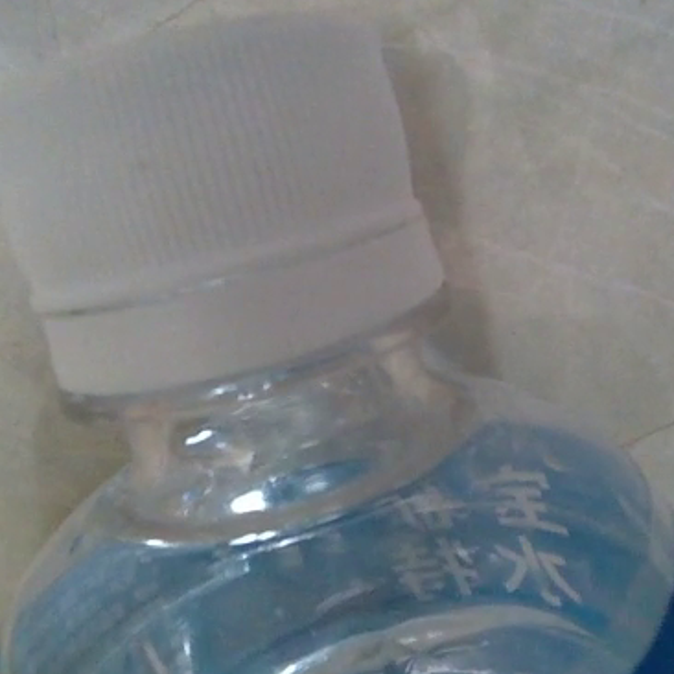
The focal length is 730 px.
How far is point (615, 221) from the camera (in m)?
0.091
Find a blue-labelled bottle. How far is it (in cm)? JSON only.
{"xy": [354, 625], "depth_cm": 6.7}
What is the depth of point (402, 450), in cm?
7.9
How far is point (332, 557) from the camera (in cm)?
7.0
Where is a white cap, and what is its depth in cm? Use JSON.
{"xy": [216, 201], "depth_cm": 7.4}
